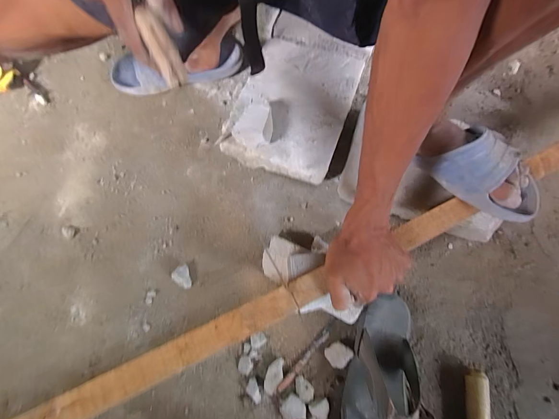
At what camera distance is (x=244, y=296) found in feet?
1.77

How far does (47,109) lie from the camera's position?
633 millimetres

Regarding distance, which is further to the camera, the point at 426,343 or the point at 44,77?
the point at 44,77

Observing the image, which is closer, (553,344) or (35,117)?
(553,344)

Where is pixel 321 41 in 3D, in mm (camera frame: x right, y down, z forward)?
(86, -340, 599)

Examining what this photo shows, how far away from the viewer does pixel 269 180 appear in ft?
1.96

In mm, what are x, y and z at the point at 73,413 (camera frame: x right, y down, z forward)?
(-218, 216, 314)

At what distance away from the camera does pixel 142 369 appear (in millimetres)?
335

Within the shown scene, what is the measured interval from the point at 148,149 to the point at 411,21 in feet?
1.76

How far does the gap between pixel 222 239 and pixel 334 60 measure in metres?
0.41

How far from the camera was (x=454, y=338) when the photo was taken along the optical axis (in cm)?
53.5

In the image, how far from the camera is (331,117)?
54.4 cm

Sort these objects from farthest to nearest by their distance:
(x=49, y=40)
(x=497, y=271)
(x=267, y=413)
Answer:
(x=497, y=271), (x=267, y=413), (x=49, y=40)

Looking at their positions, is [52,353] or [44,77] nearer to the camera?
[52,353]

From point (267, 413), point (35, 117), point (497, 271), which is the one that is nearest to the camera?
point (267, 413)

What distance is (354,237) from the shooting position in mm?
360

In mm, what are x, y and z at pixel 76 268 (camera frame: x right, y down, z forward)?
(-377, 109, 551)

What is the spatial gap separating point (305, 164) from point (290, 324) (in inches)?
11.25

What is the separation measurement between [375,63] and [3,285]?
0.70 metres

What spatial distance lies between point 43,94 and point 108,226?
33.7cm

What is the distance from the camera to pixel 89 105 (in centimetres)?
64.0

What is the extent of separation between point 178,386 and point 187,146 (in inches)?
17.52

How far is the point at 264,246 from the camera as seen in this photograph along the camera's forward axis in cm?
56.4
